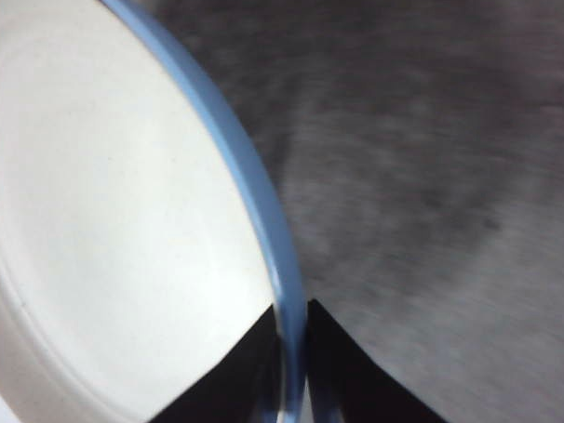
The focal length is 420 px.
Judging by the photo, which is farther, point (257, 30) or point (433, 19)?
point (257, 30)

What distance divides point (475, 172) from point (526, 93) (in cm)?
3.4

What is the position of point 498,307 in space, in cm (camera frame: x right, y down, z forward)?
(9.2, 4.1, 17.6)

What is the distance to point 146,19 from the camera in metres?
0.10

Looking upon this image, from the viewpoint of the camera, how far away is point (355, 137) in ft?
0.63

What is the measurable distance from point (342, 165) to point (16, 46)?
0.14 m

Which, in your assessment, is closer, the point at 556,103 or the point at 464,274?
the point at 556,103

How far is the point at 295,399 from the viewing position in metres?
0.11

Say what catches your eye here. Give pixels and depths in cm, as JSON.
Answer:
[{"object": "white plate", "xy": [110, 226], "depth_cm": 17.1}]

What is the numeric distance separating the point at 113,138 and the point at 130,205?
0.084 feet

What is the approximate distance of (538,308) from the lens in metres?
0.17

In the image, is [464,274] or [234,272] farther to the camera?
[464,274]

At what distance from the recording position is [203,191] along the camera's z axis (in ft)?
0.47

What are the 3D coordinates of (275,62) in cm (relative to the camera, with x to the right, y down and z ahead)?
(-0.3, -7.2, 20.4)

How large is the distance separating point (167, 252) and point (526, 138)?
0.14m

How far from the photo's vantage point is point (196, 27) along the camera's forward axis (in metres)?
0.22

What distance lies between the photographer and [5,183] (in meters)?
0.19

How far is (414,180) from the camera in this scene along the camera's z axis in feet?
0.60
